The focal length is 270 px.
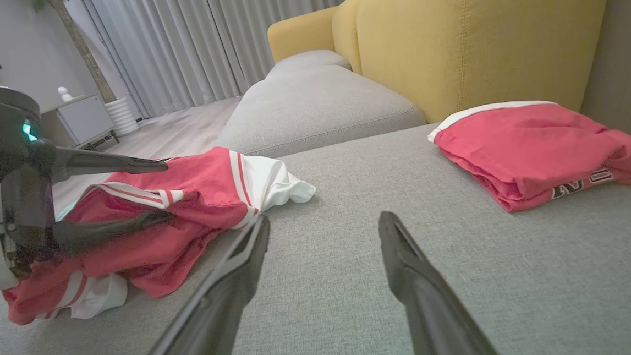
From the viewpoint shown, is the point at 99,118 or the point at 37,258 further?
the point at 99,118

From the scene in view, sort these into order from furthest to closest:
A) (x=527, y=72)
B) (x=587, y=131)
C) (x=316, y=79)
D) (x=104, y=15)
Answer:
(x=104, y=15) → (x=316, y=79) → (x=527, y=72) → (x=587, y=131)

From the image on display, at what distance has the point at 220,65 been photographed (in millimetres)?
3462

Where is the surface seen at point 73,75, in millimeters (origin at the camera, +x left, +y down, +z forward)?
(2465, -1043, 2781)

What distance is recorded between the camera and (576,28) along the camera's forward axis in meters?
0.490

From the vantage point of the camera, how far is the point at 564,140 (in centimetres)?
22.9

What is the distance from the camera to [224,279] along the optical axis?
0.241 feet

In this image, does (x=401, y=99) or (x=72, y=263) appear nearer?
(x=72, y=263)

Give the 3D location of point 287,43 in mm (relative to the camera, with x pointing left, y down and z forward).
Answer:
(260, -1254, 2648)

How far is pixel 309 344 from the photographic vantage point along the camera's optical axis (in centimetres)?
15.9

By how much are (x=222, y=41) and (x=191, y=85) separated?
0.671 metres

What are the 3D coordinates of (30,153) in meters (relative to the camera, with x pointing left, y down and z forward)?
(0.197, -0.017, 0.183)

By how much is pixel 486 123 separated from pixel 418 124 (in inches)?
15.00

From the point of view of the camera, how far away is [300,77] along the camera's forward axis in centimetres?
118.9

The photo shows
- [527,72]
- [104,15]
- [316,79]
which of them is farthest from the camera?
[104,15]

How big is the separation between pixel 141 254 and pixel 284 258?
11.1cm

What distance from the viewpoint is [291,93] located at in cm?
91.9

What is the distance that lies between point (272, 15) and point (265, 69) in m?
0.588

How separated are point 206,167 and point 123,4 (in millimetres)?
4020

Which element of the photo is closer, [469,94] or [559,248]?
[559,248]

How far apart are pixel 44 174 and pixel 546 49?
2.438 feet

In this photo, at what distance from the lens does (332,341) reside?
0.158 meters

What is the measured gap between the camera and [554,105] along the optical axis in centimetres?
30.1
